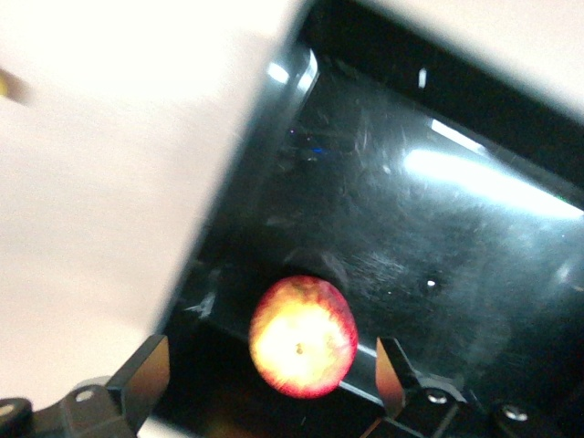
[request] Suppose two grippers wait at opposite side edges of the image. Which one, left or right, has the shorter reach to the black box at (437, 237)?
[reply] right
[request] If the black box at (437, 237) slid sideways at a constant speed, which way, right or left, would get it out of the photo sooner?
[reply] right
